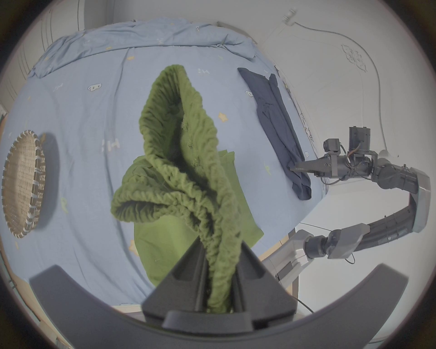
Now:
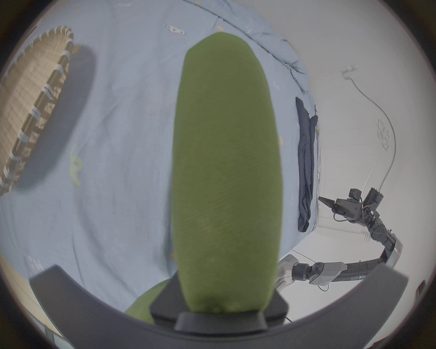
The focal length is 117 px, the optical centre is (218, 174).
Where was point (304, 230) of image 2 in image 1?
[309, 197]
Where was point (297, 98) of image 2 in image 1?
[240, 68]
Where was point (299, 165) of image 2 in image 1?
[266, 130]
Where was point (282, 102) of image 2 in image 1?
[216, 81]
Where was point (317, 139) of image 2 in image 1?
[291, 97]
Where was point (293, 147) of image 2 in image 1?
[247, 116]
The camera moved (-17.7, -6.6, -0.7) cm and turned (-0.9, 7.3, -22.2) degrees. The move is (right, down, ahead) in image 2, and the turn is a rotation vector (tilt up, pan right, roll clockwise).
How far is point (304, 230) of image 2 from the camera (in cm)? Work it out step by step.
Same point in image 1: (309, 197)
Lens distortion: too large to triangulate
Estimated depth ≈ 51.2 cm
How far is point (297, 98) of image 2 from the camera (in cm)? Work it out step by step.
Same point in image 1: (240, 68)
Lens distortion: too large to triangulate
Estimated depth ≈ 48.1 cm
